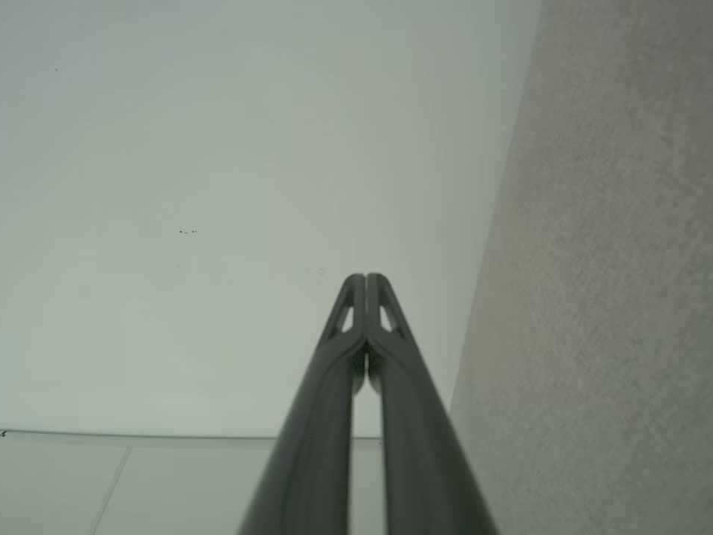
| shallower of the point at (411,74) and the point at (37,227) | point at (411,74) |
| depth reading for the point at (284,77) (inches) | 18 |
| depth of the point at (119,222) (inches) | 21 |
